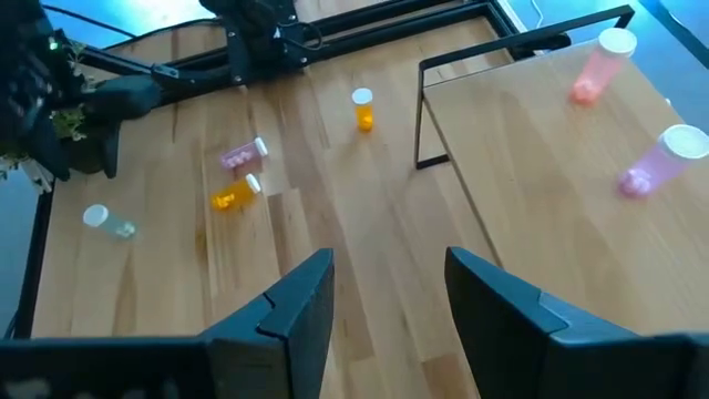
left/right distance from the fingertips to the pink bottle at pixel [680, 147]
=> 19.4 centimetres to the right
How far forward of the tool tip is the pink bottle at pixel [680, 147], along the tool axis?
=> 13.0 centimetres
How far forward of the tool tip is the white cap at pixel [616, 39], along the tool axis?
=> 20.4 centimetres
How far sideways must you move the gripper to be aligned with the white cap at pixel [616, 39]?
=> 18.4 centimetres to the right
vertical distance from gripper axis to the pink bottle at pixel [680, 147] (gripper frame)?
=> 0.7 centimetres up
